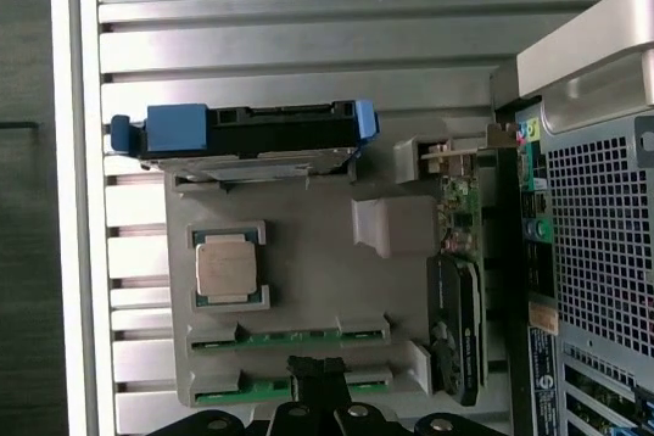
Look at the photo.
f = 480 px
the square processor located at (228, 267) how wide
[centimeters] approximately 4.4 cm
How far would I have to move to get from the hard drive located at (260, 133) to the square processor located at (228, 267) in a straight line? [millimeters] approximately 157 mm
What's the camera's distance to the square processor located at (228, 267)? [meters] approximately 0.348 m
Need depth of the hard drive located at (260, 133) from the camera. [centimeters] approximately 21.6 cm
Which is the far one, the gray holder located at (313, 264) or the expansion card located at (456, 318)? the gray holder
